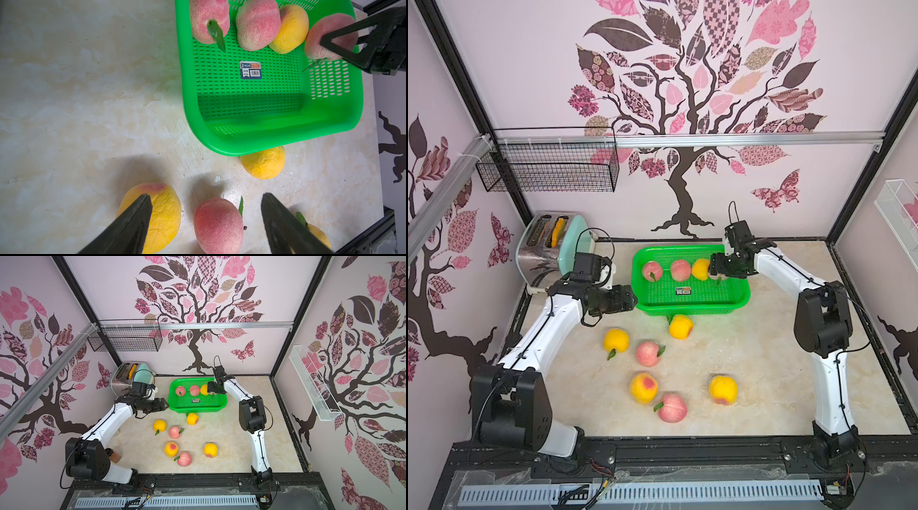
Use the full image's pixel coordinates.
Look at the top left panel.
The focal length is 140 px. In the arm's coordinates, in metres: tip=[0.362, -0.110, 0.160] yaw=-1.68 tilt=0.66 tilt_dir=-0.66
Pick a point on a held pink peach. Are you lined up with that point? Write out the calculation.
Held pink peach: pixel (316, 32)
Where the gripper would land, going straight down: (170, 163)
Offset right in the picture ≈ 0.244 m
Offset up in the picture ≈ 0.216 m
Picture right, in the arm's axes = (cos(yaw), sin(yaw)) = (cos(-1.68), sin(-1.68)) = (-0.109, -0.994)
Picture up, in the arm's axes = (-sin(yaw), cos(yaw)) = (0.994, -0.109)
Move = offset right * picture right + offset up * picture up = 0.244 * (-0.109, -0.994) + 0.216 * (0.994, -0.109) = (0.188, -0.266) m
Goal = tip + move = (0.362, -0.110) + (0.188, -0.266) = (0.550, -0.376) m
Length of the move = sqrt(0.188^2 + (-0.266)^2) = 0.326 m
Lined up (within 0.02 m)? 0.326 >= 0.02, so no
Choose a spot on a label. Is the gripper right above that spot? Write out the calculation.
Label: pixel (250, 69)
Where the gripper would land, going straight down: (170, 163)
Offset right in the picture ≈ 0.157 m
Offset up in the picture ≈ 0.167 m
Picture right, in the arm's axes = (cos(yaw), sin(yaw)) = (cos(-1.68), sin(-1.68)) = (-0.109, -0.994)
Picture up, in the arm's axes = (-sin(yaw), cos(yaw)) = (0.994, -0.109)
Move = offset right * picture right + offset up * picture up = 0.157 * (-0.109, -0.994) + 0.167 * (0.994, -0.109) = (0.149, -0.174) m
Goal = tip + move = (0.362, -0.110) + (0.149, -0.174) = (0.511, -0.284) m
Length of the move = sqrt(0.149^2 + (-0.174)^2) = 0.229 m
Lined up (within 0.02 m)? 0.229 >= 0.02, so no
